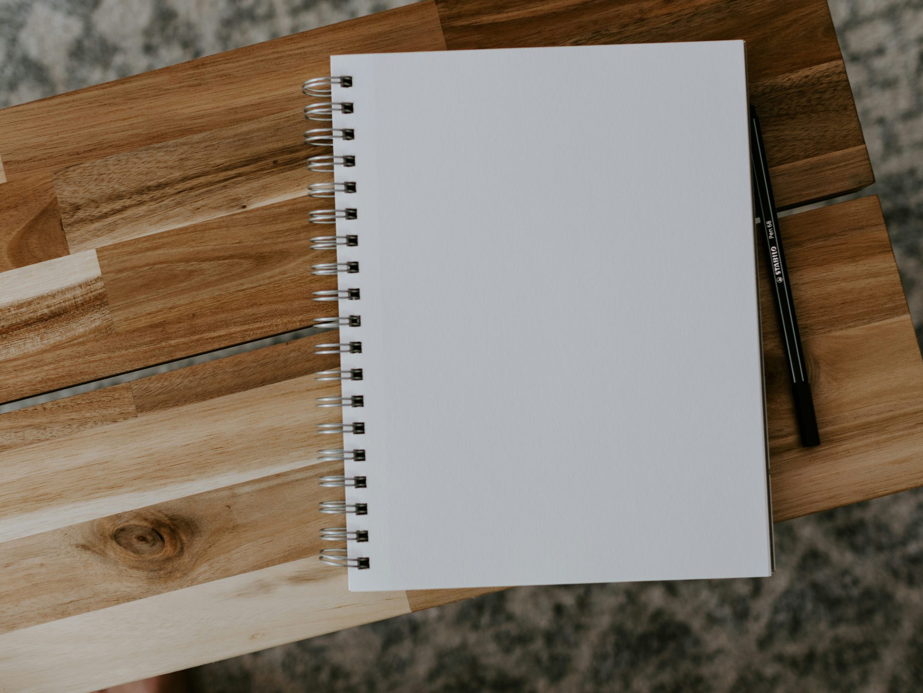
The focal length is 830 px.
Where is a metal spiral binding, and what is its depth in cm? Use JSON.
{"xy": [334, 294], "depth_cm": 39.5}
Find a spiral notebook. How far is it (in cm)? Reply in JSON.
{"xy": [540, 317], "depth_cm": 38.9}
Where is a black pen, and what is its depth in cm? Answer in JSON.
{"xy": [783, 289], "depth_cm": 40.6}
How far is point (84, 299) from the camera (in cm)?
41.7
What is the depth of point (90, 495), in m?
0.415
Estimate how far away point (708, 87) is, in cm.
38.9
